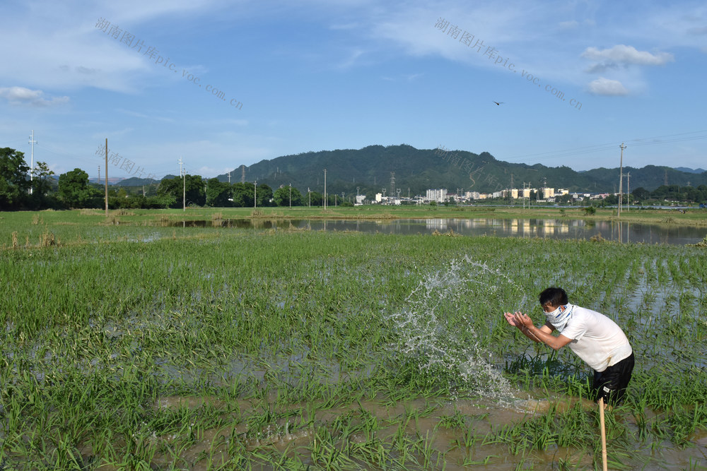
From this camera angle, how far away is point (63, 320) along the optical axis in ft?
18.5

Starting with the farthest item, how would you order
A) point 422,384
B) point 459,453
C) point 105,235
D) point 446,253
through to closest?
1. point 105,235
2. point 446,253
3. point 422,384
4. point 459,453

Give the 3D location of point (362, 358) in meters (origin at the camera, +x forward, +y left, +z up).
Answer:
(4.74, -0.10, -1.33)

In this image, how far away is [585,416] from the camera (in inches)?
137

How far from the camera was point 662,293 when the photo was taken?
832cm

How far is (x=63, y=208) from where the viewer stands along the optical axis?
47.3 metres

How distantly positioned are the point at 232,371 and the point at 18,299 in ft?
13.3

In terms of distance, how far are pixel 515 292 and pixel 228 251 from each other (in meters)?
8.48

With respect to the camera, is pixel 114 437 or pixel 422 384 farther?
pixel 422 384

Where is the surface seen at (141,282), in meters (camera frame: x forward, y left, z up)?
(8.12, 3.93, -0.86)

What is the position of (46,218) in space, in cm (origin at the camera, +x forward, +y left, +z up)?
(2897, 2028, 112)

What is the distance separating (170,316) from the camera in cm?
601

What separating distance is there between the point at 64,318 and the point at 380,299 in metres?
4.47

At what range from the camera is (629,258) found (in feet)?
42.3

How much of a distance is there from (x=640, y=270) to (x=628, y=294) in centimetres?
318

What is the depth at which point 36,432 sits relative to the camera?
9.86ft

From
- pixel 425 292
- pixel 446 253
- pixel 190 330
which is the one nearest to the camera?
pixel 190 330

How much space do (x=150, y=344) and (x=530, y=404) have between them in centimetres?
397

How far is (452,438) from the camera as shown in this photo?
3.27m

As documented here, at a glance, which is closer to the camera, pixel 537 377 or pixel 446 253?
pixel 537 377

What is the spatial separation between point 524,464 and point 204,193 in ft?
230

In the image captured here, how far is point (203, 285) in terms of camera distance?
26.3 feet

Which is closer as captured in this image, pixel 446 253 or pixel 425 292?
pixel 425 292
